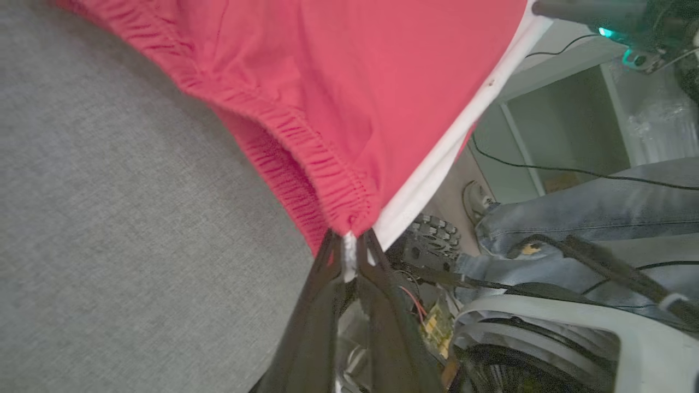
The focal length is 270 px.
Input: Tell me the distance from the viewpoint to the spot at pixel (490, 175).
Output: 93.7 centimeters
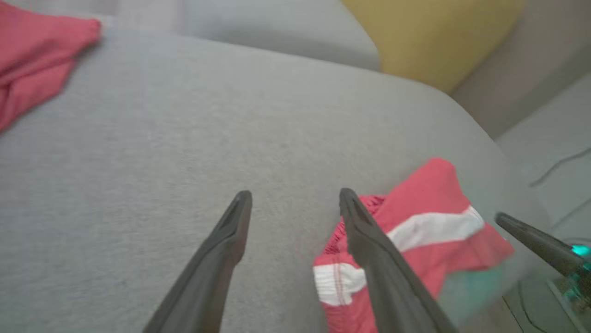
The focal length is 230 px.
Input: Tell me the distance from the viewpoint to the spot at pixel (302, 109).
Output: 31.8 centimeters
